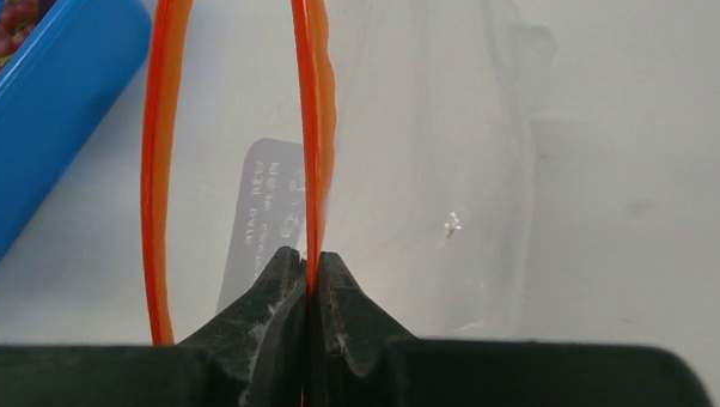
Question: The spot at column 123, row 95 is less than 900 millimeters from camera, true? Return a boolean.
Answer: true

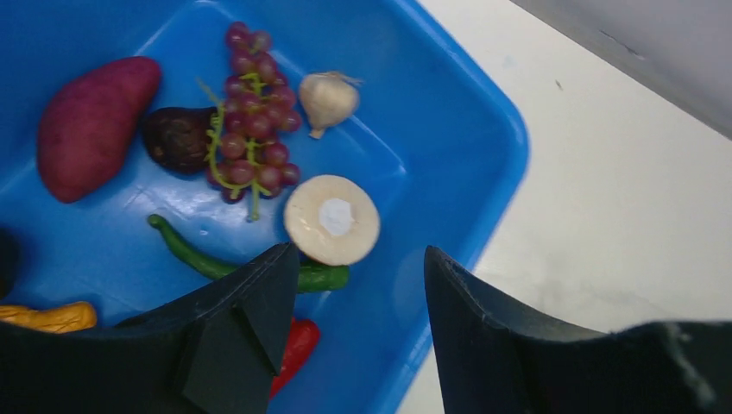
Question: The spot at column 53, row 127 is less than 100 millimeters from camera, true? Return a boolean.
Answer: false

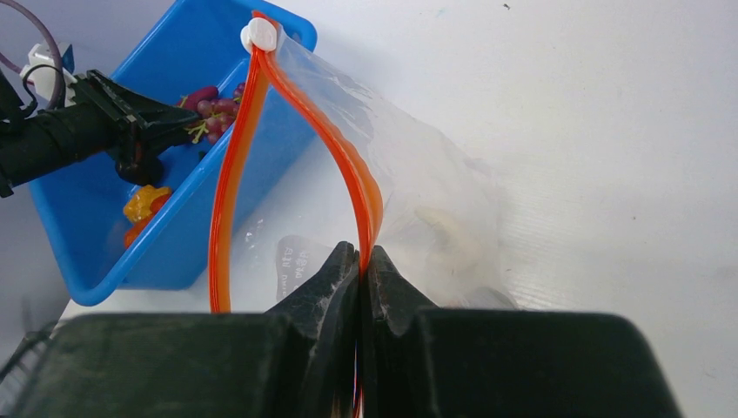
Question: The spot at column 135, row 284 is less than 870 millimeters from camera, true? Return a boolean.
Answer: true

